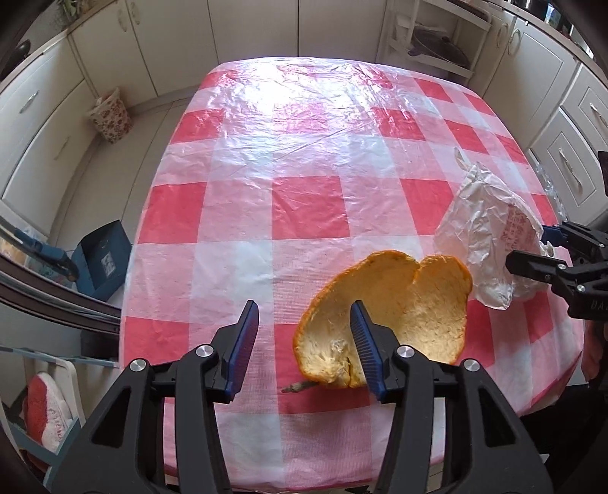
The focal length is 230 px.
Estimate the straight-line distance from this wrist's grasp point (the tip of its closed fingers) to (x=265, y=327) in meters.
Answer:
0.025

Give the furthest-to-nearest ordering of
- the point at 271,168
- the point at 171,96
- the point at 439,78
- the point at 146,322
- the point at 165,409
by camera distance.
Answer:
1. the point at 171,96
2. the point at 439,78
3. the point at 271,168
4. the point at 146,322
5. the point at 165,409

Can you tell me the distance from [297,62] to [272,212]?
0.905ft

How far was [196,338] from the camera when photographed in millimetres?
127

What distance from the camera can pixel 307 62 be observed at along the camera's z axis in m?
0.273

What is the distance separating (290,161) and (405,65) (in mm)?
898

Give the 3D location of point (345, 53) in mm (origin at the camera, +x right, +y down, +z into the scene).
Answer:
(196, -871, 766)

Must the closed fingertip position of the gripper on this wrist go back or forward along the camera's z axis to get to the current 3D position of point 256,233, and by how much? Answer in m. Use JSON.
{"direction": "forward", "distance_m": 0.028}

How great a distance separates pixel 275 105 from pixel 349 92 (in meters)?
0.095

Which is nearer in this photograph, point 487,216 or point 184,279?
point 487,216

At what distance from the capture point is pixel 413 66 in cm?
64.3

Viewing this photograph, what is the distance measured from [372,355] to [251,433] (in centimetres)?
9.2

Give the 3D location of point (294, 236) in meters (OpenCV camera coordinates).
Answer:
(-0.005, -0.007, 0.158)

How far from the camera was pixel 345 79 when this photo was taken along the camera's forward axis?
9.91 inches

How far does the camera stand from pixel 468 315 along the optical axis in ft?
0.443

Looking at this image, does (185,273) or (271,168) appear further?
(271,168)

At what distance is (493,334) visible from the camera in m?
0.127

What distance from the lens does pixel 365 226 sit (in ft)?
0.534

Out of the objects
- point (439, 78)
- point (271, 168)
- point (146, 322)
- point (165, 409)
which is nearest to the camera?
point (165, 409)

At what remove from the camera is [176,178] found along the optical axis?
0.579ft

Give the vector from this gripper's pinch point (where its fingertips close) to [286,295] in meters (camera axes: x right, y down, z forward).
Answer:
(-0.010, -0.006, 0.011)

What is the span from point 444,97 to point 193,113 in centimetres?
36.0

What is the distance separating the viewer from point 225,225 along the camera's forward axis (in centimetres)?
16.0

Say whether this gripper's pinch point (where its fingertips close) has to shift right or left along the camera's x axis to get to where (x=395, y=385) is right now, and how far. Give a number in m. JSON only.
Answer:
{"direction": "right", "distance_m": 0.030}

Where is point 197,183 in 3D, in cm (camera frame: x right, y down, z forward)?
(-8.7, -5.3, 17.5)

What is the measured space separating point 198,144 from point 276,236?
0.130m

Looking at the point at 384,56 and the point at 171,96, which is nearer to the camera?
the point at 384,56
